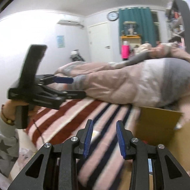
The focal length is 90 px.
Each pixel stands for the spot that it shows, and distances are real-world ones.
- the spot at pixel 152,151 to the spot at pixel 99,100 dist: 564 millimeters
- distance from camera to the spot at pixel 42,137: 360 millimeters
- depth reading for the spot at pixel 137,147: 61 millimeters
